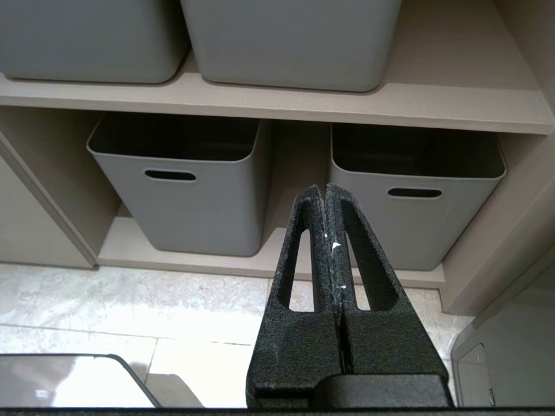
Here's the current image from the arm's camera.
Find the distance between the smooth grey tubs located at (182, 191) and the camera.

About 62.3cm.

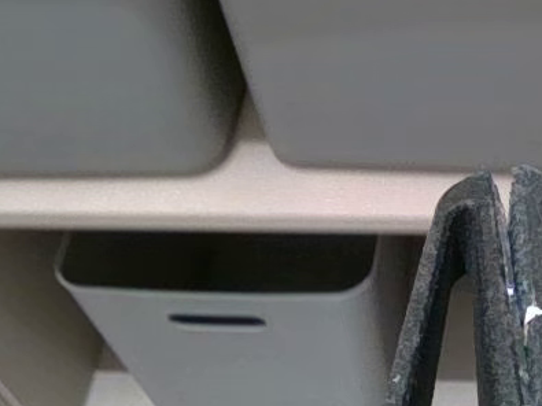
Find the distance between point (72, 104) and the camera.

About 58.3cm.

